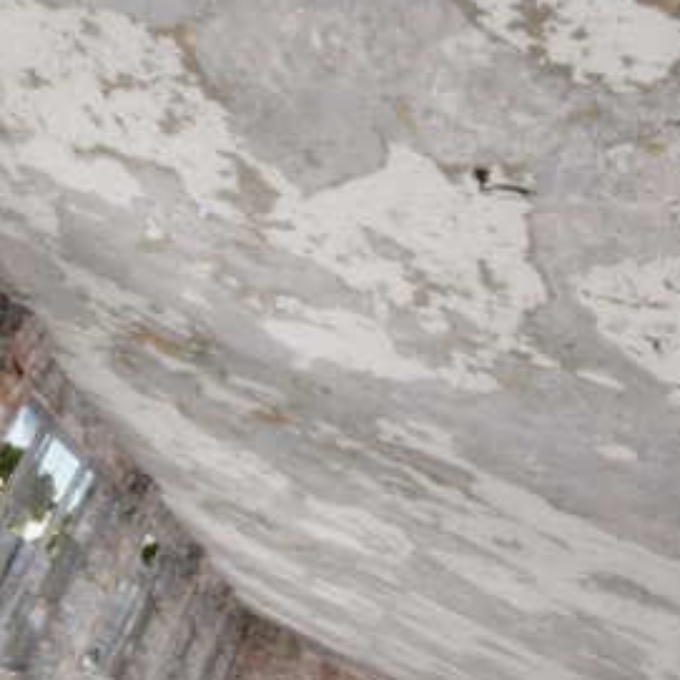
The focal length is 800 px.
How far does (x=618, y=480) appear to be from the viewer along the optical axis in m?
3.96

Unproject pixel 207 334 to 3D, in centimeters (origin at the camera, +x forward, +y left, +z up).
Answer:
(441, 77, 4)

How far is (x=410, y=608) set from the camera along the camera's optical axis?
9740 mm

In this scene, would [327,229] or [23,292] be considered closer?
[327,229]

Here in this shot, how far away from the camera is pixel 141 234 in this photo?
3579 mm

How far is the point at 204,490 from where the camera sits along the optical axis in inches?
346

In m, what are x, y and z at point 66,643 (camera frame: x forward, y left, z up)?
(8.70, 3.08, -3.35)

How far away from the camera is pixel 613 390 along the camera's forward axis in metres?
3.22

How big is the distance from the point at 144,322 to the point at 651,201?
3123mm

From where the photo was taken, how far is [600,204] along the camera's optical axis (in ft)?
7.57

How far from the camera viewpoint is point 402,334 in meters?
3.48

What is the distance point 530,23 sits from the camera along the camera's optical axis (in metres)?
1.84

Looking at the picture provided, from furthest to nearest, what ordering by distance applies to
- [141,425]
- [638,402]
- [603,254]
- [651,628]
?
[141,425]
[651,628]
[638,402]
[603,254]

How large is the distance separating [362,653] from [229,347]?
14.9 meters

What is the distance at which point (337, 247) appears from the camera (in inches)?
119

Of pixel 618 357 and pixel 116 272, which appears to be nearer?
pixel 618 357

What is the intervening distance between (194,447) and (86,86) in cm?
482

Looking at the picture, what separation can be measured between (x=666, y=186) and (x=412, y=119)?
0.65 meters

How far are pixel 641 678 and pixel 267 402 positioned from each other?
4641mm

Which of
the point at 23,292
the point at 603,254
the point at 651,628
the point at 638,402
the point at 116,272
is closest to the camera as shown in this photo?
the point at 603,254

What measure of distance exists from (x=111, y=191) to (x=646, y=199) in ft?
6.83

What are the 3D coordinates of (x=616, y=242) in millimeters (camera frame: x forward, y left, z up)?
(2431, -746, 287)

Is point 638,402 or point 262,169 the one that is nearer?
point 262,169
